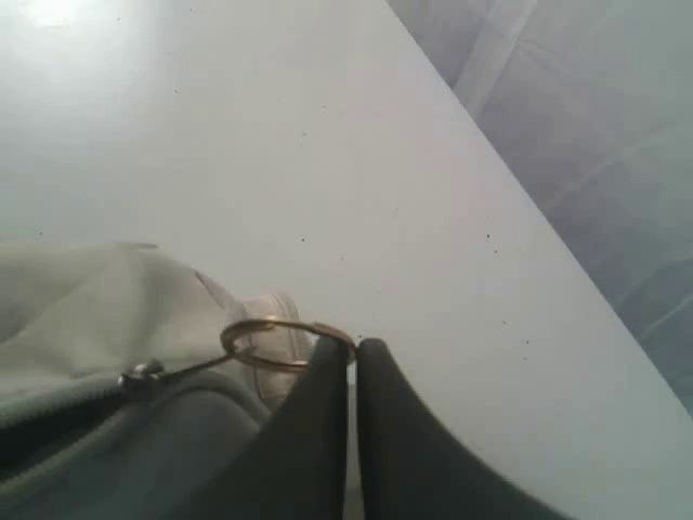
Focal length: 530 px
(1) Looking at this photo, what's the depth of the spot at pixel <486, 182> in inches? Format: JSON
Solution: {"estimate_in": 20.4}
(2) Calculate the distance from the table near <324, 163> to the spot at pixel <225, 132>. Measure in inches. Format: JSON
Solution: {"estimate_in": 3.6}
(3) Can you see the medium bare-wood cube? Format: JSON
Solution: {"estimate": false}
